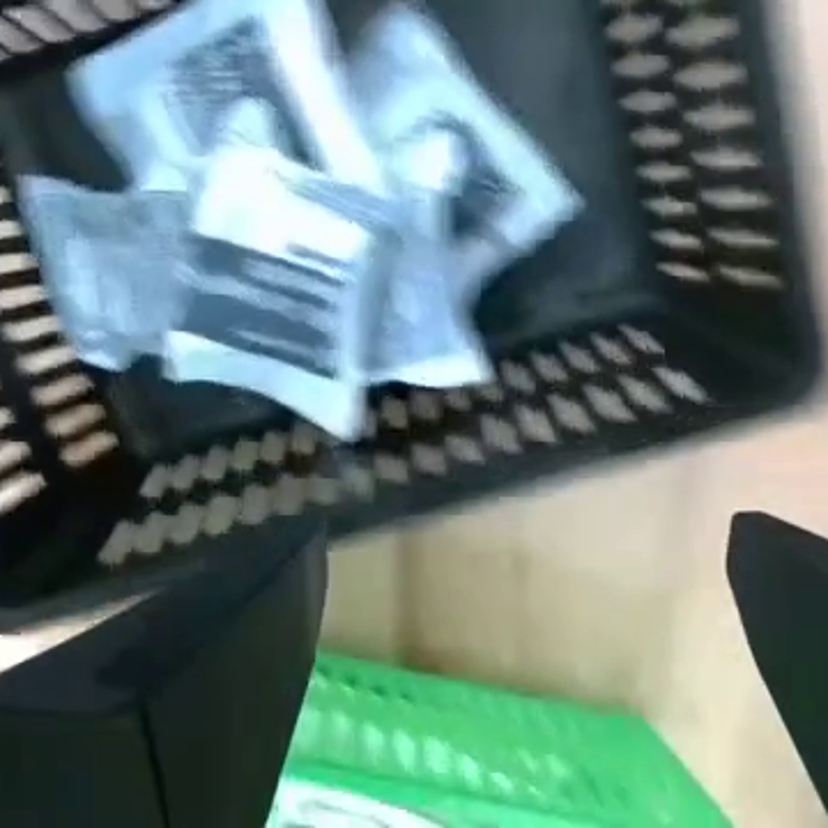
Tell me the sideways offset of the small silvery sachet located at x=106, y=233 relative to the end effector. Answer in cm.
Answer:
left: 8.4
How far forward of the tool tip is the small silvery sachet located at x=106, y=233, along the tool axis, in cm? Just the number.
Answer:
5.8
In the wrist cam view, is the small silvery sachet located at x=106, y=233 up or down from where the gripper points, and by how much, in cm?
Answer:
up: 4.0
